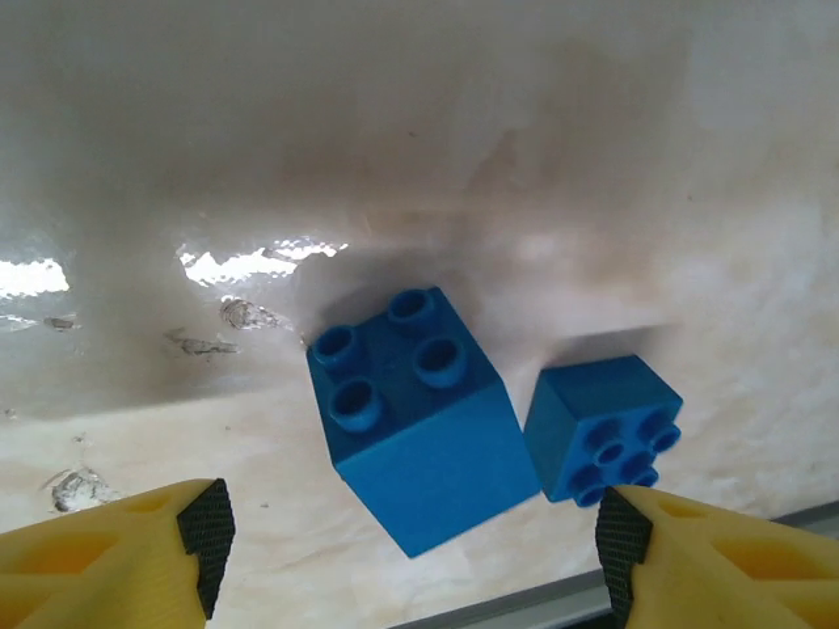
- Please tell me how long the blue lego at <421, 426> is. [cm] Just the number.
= 5
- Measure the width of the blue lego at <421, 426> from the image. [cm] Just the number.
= 3
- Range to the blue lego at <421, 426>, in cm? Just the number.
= 8
